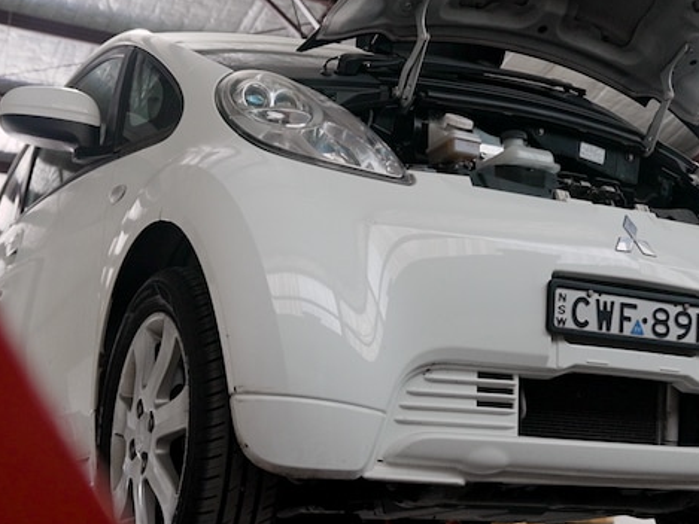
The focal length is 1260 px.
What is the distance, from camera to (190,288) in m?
2.38

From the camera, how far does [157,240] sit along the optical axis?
8.81 ft

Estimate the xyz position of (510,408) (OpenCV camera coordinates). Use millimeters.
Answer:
(309, 282, 2402)

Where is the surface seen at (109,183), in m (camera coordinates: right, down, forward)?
(-0.56, -0.18, 2.95)

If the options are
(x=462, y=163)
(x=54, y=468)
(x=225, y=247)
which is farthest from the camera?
(x=462, y=163)

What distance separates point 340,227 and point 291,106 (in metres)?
0.39

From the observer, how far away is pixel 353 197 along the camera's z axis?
2357 millimetres

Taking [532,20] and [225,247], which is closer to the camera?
[225,247]

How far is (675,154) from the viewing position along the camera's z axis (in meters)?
3.35

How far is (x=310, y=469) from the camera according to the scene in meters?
2.21

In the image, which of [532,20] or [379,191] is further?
[532,20]

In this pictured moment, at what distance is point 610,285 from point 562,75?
1014cm

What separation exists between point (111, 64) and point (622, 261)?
1.54 m

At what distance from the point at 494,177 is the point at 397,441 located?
729 millimetres

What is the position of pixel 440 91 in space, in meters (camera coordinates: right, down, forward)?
(0.22, -0.41, 3.01)

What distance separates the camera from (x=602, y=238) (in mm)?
2548

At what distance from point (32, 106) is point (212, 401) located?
3.36 feet

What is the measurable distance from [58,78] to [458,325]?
11706 millimetres

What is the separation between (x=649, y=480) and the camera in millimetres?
2572

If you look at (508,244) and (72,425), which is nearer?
(508,244)

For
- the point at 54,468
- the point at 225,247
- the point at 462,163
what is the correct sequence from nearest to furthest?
the point at 54,468, the point at 225,247, the point at 462,163

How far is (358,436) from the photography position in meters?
2.22

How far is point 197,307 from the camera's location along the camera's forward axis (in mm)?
2343
